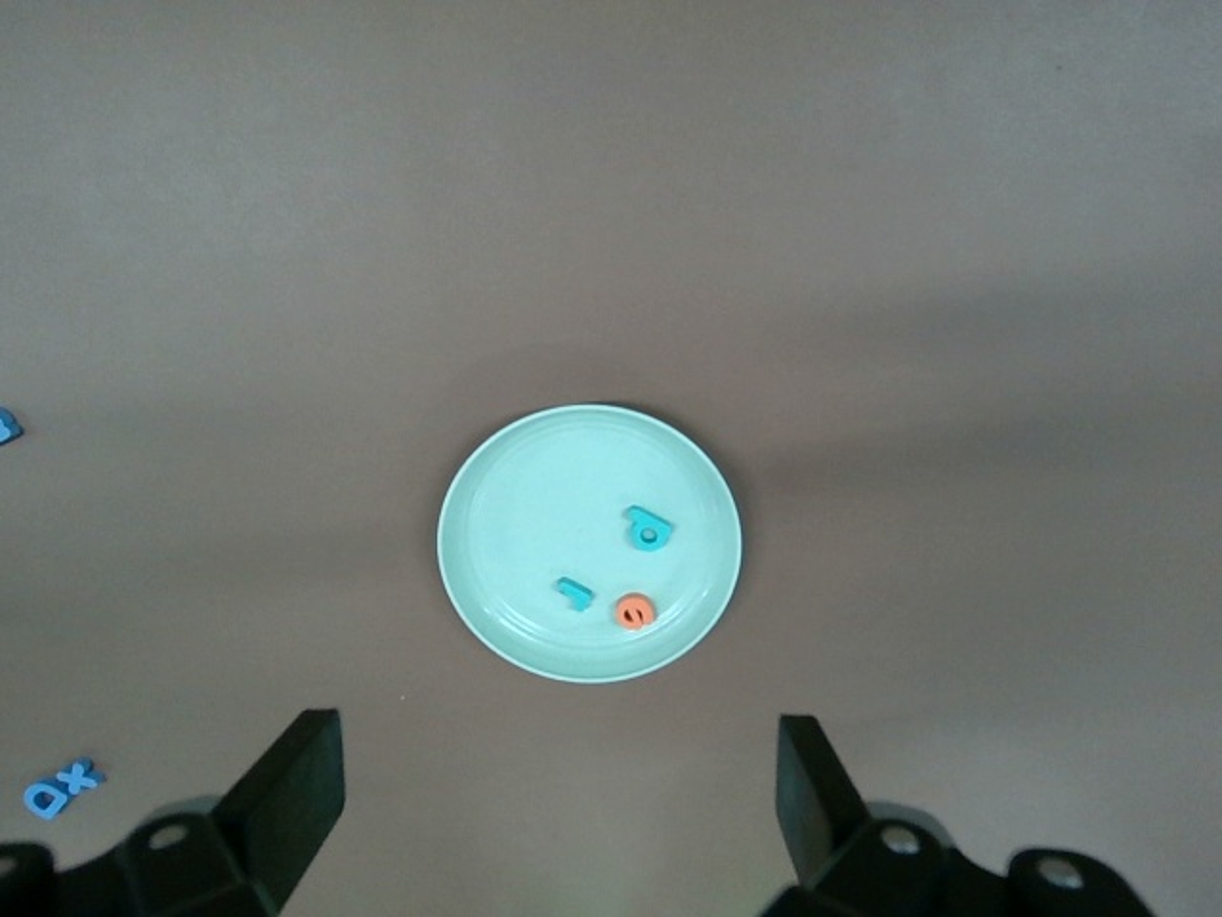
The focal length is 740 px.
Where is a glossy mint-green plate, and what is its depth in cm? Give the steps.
Location: (537, 505)
Opposite edges: (438, 543), (739, 543)
Span in the image = 739 - 438 = 301 px
Real span: about 19.7 cm
Depth = focal length * real span / span in the image = 740 * 19.7 / 301 = 48.4 cm
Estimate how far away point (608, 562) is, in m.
0.51
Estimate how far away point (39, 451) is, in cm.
48.9
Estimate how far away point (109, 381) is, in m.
0.47
